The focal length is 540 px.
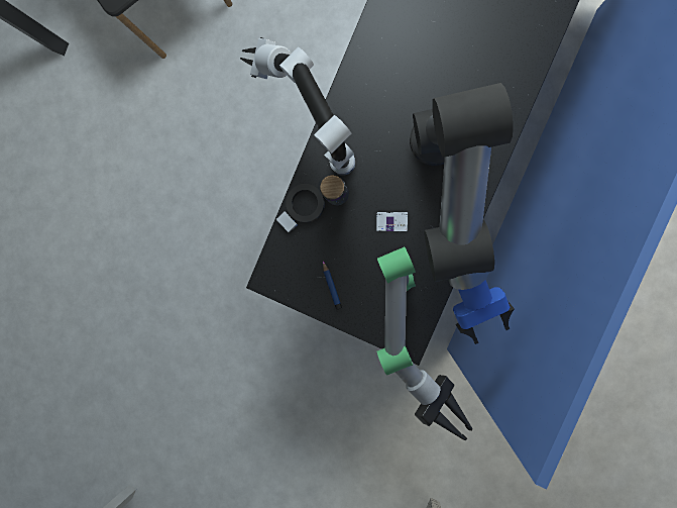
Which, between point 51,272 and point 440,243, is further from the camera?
point 51,272

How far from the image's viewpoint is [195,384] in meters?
2.400

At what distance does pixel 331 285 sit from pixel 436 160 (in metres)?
0.455

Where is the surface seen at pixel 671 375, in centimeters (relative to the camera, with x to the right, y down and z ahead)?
(134.2, 48.8, 221.9)

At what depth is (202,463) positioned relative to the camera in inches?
94.24

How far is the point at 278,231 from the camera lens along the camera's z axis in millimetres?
1566

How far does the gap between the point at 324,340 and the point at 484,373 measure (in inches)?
36.93

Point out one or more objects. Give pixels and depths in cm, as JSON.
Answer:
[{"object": "jar", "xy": [334, 190], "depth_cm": 140.3}, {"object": "card", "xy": [391, 221], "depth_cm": 153.6}, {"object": "marker", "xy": [332, 287], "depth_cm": 153.3}]

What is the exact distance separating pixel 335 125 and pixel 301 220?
18.38 inches

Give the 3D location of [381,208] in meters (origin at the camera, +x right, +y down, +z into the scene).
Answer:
(0.124, -0.130, 1.539)

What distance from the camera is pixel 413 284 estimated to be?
1.407 m

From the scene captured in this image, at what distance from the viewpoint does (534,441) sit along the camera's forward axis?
1.004m

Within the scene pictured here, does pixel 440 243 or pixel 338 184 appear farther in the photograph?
pixel 338 184

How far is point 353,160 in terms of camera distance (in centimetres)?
151.4

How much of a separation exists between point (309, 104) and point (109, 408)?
1.915 metres

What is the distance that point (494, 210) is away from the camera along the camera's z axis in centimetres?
228.8

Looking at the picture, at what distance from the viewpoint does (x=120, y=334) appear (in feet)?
7.989

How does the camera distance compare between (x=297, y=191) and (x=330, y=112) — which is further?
(x=297, y=191)
